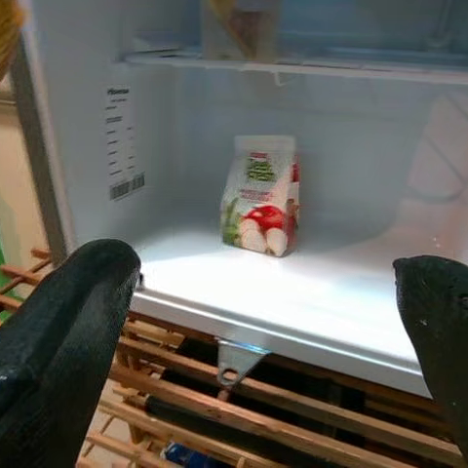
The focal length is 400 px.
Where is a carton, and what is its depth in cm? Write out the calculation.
Pixel: (262, 195)
Opposite edges: (259, 136), (259, 253)
Size in the image = 253 − 136 = 117 px
Actual size ≈ 12.0 cm
Depth = focal length × actual size / size in the image = 400 × 12.0 / 117 = 41.0 cm
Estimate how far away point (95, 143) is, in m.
0.37
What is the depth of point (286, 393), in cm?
30.4
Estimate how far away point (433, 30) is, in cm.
39.9
